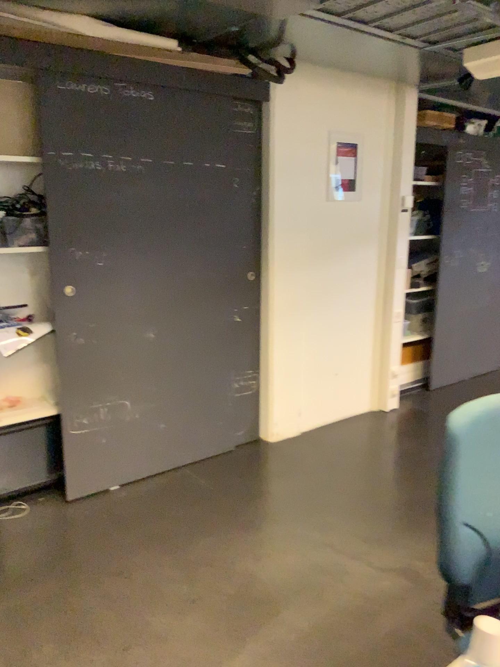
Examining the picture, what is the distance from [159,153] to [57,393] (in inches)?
50.3

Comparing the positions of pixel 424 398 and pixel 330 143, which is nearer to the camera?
pixel 330 143

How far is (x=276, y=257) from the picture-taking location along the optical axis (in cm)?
331

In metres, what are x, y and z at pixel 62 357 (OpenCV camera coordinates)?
(-0.90, 0.12, 2.65)

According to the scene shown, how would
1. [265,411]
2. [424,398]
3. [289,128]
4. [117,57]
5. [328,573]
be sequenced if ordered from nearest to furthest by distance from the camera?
[328,573] < [117,57] < [289,128] < [265,411] < [424,398]

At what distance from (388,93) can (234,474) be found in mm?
2612

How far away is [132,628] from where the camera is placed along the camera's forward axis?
1940mm

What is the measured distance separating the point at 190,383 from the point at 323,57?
76.4 inches

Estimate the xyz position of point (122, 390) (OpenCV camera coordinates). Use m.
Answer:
(-0.66, 0.31, 2.87)

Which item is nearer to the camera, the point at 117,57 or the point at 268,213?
the point at 117,57

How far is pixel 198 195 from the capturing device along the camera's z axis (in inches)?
116

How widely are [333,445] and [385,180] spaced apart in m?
1.80

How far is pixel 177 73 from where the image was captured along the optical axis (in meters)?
2.70

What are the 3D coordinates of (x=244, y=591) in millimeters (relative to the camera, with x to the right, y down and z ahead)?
(-24, 992, 2127)

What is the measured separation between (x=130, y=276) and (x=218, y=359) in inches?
29.1

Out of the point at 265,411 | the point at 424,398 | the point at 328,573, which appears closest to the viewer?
the point at 328,573

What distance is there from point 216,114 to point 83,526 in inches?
84.7

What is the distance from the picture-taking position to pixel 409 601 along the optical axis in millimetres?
2068

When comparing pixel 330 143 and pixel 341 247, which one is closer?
pixel 330 143

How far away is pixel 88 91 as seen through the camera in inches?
98.3

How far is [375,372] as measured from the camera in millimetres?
4004

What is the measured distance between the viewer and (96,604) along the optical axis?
81.1 inches

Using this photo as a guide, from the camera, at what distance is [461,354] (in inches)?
188
